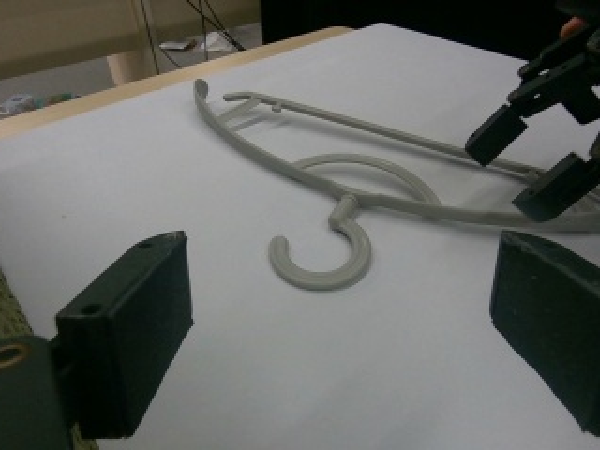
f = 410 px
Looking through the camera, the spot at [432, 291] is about 24 centimetres away.
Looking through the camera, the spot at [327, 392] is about 20 centimetres away.
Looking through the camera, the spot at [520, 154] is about 36 centimetres away.
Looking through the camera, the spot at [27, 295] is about 24 centimetres away.
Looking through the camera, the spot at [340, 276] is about 25 centimetres away.
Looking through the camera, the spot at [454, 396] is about 19 centimetres away.
